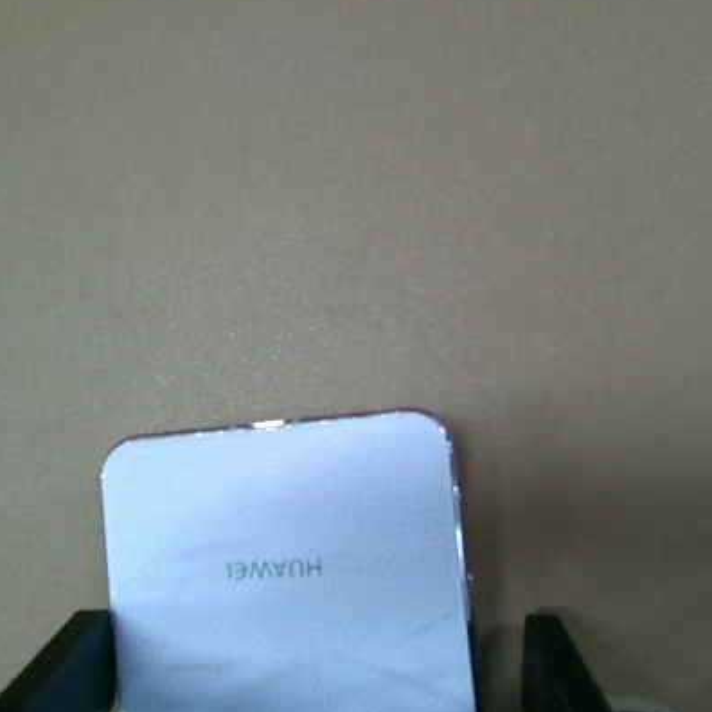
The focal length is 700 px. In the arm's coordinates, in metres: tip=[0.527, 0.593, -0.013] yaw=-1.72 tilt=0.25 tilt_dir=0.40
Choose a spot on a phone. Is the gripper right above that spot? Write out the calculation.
Phone: pixel (288, 572)
Spot straight below the gripper: (325, 631)
Error right in the picture ≈ -0.003 m
Error up in the picture ≈ 0.018 m
Picture right, in the arm's axes = (cos(yaw), sin(yaw)) = (cos(-1.72), sin(-1.72)) = (-0.149, -0.989)
Picture up, in the arm's axes = (-sin(yaw), cos(yaw)) = (0.989, -0.149)
Move = error right * picture right + error up * picture up = -0.003 * (-0.149, -0.989) + 0.018 * (0.989, -0.149) = (0.018, 0.000) m
Target = tip + move = (0.527, 0.593) + (0.018, 0.000) = (0.545, 0.593) m
Length of the move = sqrt(0.018^2 + 0.000^2) = 0.018 m
Lined up (within 0.02 m)? 0.018 < 0.02, so yes
